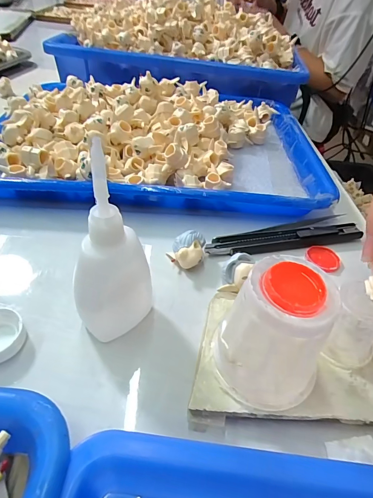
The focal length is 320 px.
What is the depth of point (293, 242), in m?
0.255
